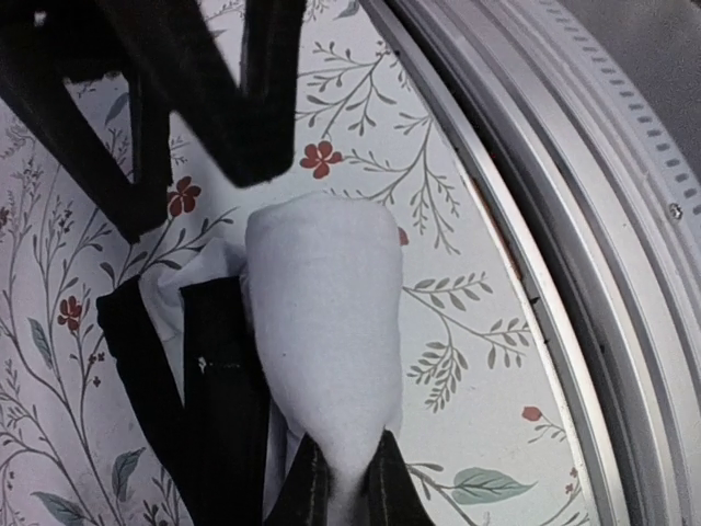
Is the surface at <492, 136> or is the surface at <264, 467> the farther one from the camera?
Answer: The surface at <492, 136>
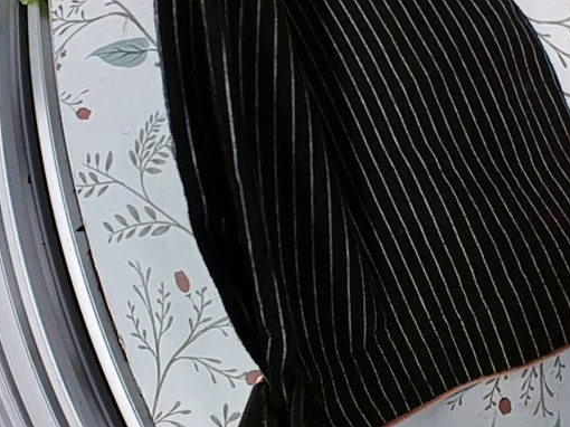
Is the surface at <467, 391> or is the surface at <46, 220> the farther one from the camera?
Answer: The surface at <46, 220>
